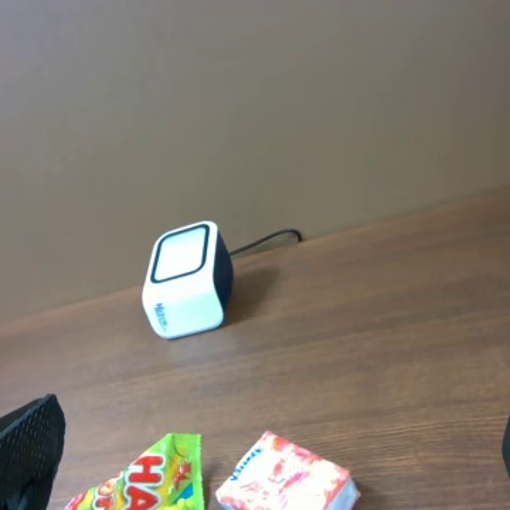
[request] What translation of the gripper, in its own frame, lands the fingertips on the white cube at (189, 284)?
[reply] left by 106 millimetres, then down by 169 millimetres, then forward by 372 millimetres
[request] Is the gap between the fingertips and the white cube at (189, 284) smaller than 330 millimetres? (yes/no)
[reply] no
